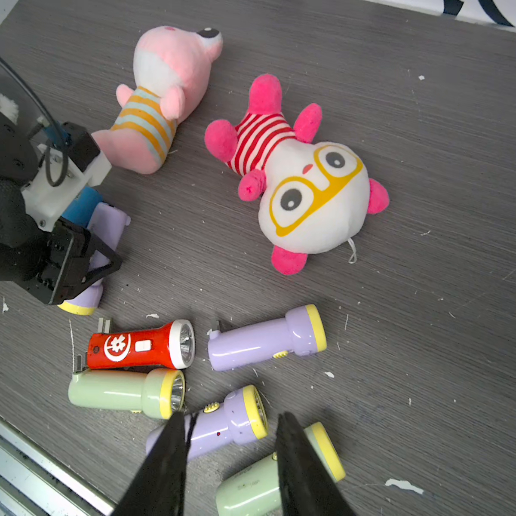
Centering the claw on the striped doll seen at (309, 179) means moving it 6.6 centimeters right and 2.8 centimeters up.
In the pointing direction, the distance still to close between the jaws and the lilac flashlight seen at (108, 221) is 26.0 centimeters.
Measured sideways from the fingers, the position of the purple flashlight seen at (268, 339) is 2.9 centimeters right.
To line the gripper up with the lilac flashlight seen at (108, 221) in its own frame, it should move 15.5 centimeters left and 2.5 centimeters down.
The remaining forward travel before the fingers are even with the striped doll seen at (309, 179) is 22.1 centimeters.
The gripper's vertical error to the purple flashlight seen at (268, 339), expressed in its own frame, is 10.8 centimeters down.
